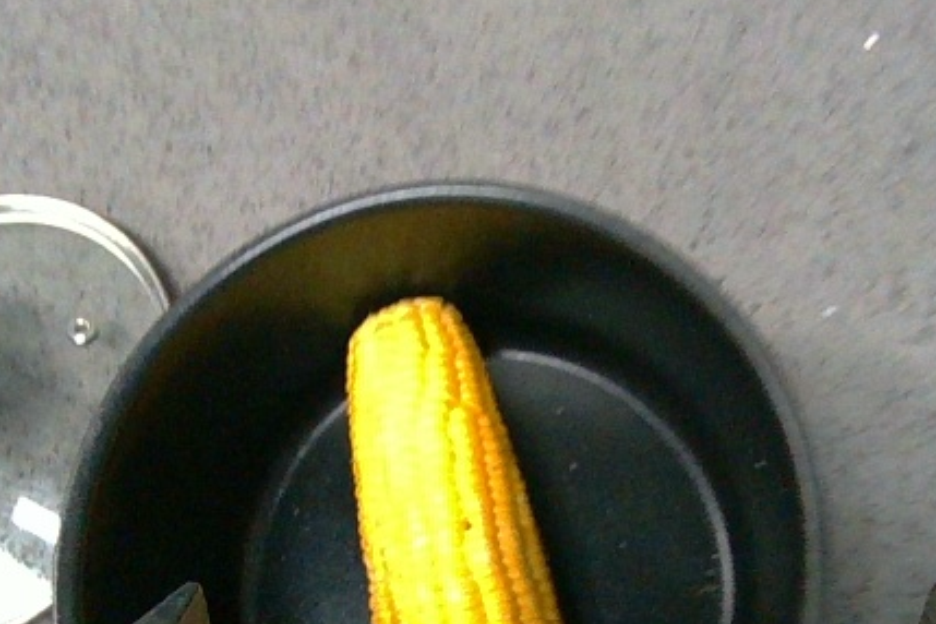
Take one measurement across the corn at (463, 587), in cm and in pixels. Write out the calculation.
Actual size ≈ 4.8 cm
Edges: (371, 606), (547, 571)
Apparent size = √((547 − 371)² + (606 − 571)²) = 179 px
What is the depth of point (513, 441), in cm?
26.7
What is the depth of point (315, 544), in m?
0.268
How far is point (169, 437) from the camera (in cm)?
22.7
